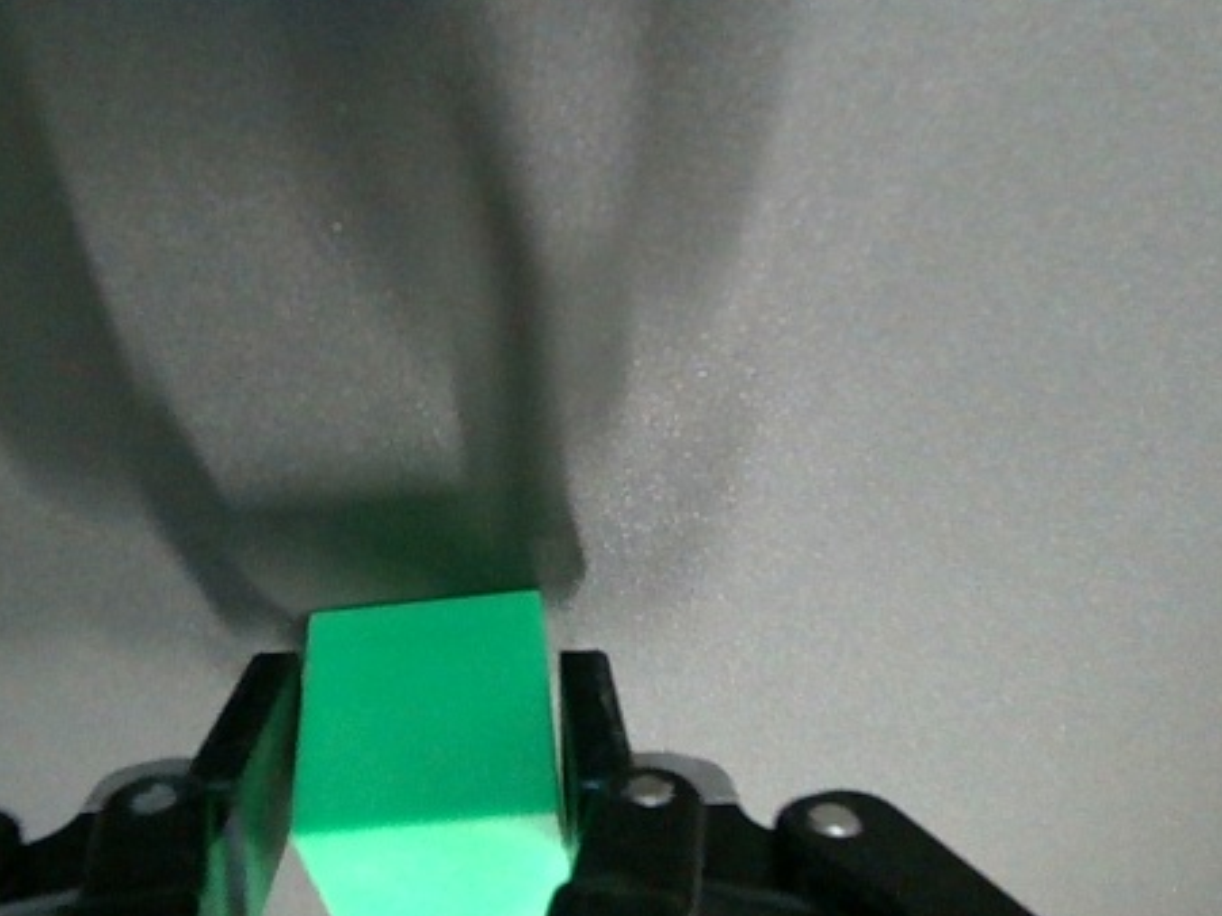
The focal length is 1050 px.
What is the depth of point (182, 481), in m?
0.135
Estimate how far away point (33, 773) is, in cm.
17.8
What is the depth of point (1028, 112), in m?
0.106
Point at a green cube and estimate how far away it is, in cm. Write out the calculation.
Location: (426, 830)
Opposite edges: (296, 779), (555, 755)
Apparent size = √((555 − 296)² + (779 − 755)²) = 260 px
True size ≈ 3.4 cm
Distance from the camera = focal length × true size / apparent size = 1050 × 3.4 / 260 = 13.7 cm
